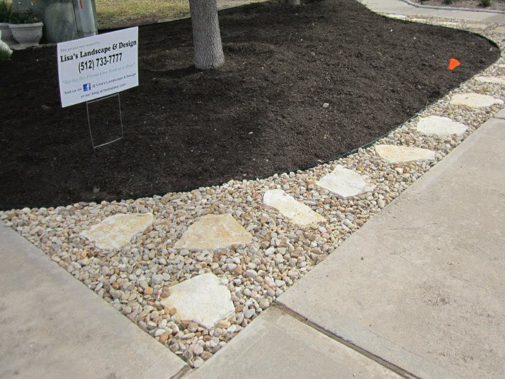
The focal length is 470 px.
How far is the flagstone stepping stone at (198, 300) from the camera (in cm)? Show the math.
Opposite edges: (175, 317), (227, 286)
Real span ~ 29.6 cm
Span in the image = sqrt((227 - 175)**2 + (317 - 286)**2) = 61 px
Depth = focal length * real span / span in the image = 470 * 29.6 / 61 = 228.1 cm
